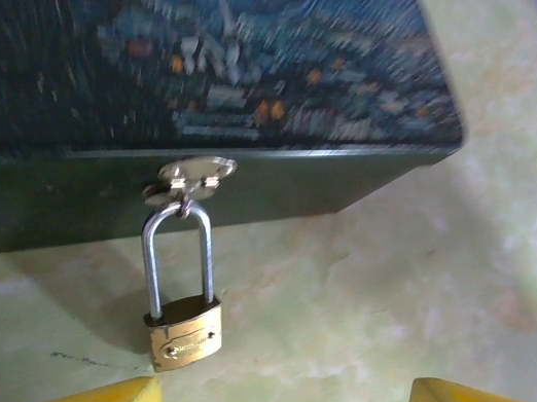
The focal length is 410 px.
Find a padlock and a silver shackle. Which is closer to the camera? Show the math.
Padlock: at (185, 326), depth ≈ 15.5 cm
Silver shackle: at (185, 210), depth ≈ 13.1 cm
Compare the depths: 13.1 < 15.5
Closer: silver shackle
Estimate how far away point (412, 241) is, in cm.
26.3
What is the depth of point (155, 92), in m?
0.107
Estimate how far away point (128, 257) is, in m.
0.175
